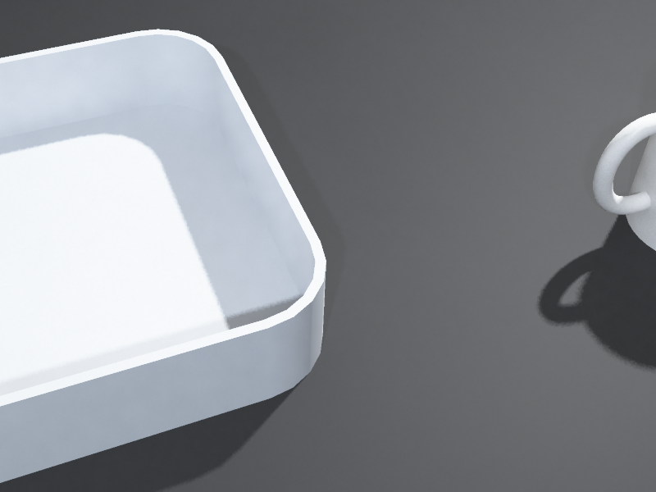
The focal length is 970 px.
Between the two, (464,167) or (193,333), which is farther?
(464,167)

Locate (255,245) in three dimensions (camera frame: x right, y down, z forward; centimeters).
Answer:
(-3.9, 0.0, 51.6)

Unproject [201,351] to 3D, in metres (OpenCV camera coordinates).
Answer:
(-0.053, 0.044, 0.409)

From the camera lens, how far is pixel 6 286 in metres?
0.491

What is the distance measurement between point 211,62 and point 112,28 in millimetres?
134

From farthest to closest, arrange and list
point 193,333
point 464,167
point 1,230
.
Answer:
point 464,167 → point 1,230 → point 193,333

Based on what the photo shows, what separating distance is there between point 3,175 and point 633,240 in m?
0.352

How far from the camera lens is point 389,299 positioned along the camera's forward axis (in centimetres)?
49.8

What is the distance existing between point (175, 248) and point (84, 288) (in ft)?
0.170

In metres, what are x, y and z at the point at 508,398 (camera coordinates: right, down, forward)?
(0.086, 0.072, 0.459)

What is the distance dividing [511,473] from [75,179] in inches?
11.29

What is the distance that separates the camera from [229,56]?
63.1 centimetres

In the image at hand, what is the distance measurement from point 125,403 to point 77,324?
78 millimetres

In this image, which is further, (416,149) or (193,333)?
(416,149)

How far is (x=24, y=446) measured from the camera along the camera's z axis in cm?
40.9

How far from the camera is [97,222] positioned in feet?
1.717

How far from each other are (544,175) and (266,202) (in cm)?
16.8

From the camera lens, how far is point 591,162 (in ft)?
1.881

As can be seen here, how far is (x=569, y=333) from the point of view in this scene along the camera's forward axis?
1.596 feet

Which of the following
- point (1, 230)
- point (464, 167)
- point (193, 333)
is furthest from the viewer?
point (464, 167)

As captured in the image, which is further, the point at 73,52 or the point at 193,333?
the point at 73,52

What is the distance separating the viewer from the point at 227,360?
0.420m

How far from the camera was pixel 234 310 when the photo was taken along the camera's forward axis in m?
0.486
